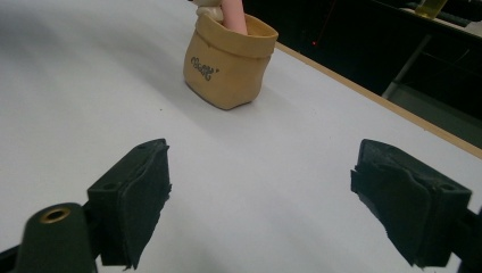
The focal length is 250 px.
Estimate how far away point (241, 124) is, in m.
0.237
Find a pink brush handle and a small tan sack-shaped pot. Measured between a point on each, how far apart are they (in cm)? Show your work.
Pink brush handle: pixel (233, 14), depth ≈ 22.9 cm
Small tan sack-shaped pot: pixel (227, 56), depth ≈ 21.6 cm
Offset across the image ≈ 4.4 cm
Depth offset = 22.9 - 21.6 = 1.3 cm
Total distance = sqrt(offset across the image^2 + depth offset^2) = sqrt(4.4^2 + 1.3^2) = 4.6 cm
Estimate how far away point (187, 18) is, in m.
0.456
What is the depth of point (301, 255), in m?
0.148
